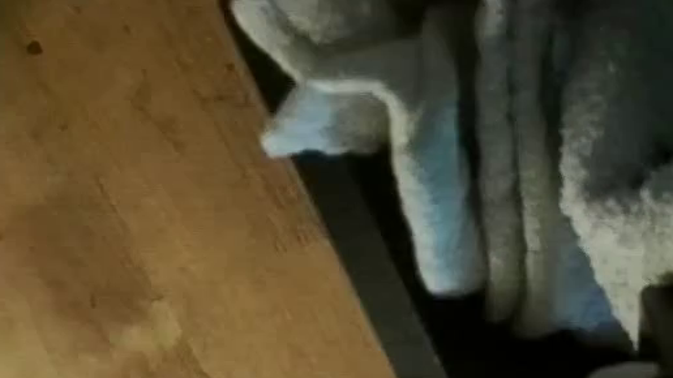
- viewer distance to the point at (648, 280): 0.155 m.
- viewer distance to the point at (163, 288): 0.374 m.
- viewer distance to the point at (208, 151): 0.349 m.
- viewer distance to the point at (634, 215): 0.154 m.
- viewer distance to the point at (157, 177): 0.361 m.
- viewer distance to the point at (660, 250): 0.152 m.
